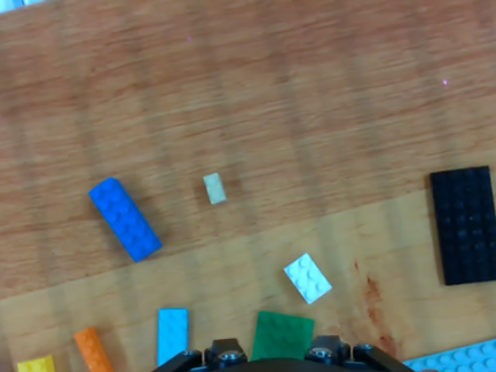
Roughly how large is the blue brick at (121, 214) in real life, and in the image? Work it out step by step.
Physical size ≈ 4.8 cm
Endpoints: (100, 183), (149, 255)
Size in pixels = √((149 − 100)² + (255 − 183)²) = 87 px
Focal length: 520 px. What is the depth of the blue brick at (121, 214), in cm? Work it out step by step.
Distance from the camera = focal length × physical size / size in pixels = 520 × 4.8 / 87 = 28.7 cm
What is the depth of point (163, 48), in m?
0.299
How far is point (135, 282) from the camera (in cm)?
29.5
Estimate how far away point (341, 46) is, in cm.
29.4
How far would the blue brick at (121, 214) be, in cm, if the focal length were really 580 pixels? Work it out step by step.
Distance from the camera = focal length × physical size / size in pixels = 580 × 4.8 / 87 = 32.0 cm
